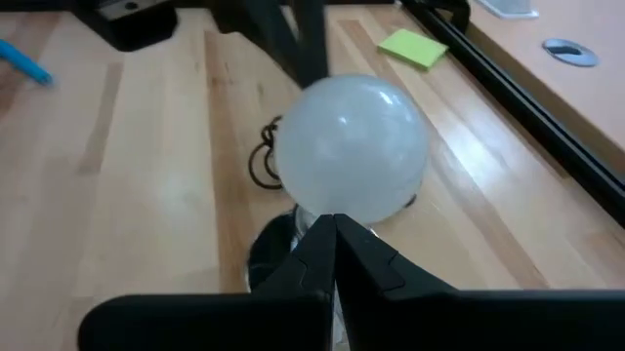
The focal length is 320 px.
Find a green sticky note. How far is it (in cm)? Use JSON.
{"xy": [406, 45], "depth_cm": 43.4}
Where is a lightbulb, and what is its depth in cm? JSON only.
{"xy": [353, 136], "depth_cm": 12.6}
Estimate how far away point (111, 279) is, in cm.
20.9
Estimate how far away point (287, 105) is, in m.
0.338
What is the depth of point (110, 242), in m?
0.225
